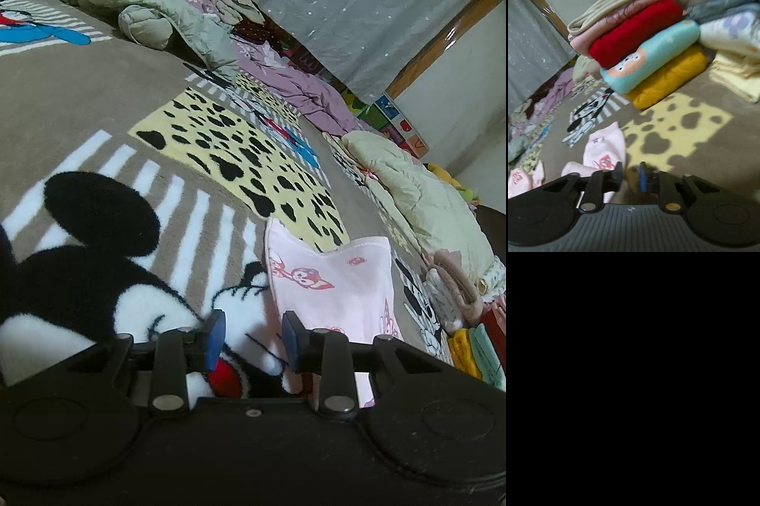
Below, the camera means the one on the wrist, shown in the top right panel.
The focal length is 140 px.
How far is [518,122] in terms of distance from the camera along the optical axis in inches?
44.69

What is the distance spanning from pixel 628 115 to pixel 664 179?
0.190 metres

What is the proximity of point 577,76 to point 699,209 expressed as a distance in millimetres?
1136

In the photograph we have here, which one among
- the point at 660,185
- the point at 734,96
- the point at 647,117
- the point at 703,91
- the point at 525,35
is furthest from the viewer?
the point at 525,35

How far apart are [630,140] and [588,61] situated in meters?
0.829

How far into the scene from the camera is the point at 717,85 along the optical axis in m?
0.180

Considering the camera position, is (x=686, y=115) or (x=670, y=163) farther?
(x=686, y=115)

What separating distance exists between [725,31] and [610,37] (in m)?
0.161

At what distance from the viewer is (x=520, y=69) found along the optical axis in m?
1.172

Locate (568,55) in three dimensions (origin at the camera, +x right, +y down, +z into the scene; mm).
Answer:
(-726, -794, 1344)

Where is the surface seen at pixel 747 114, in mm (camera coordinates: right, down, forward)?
(123, -14, 120)

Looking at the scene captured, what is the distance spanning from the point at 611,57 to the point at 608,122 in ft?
0.421

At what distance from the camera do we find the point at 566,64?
138.1cm

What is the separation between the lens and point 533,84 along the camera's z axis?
130.7 centimetres

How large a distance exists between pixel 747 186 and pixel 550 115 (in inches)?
42.79

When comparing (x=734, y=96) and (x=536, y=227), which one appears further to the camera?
(x=734, y=96)

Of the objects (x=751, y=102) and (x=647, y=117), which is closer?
(x=751, y=102)

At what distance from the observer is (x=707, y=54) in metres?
0.213

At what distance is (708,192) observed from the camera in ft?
0.221

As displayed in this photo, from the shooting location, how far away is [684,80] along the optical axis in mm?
226

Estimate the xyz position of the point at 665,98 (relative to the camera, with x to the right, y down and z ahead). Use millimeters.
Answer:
(53, -46, 231)

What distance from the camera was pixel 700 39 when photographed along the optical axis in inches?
7.53

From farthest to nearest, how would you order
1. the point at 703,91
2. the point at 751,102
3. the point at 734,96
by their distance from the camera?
the point at 703,91 > the point at 734,96 > the point at 751,102
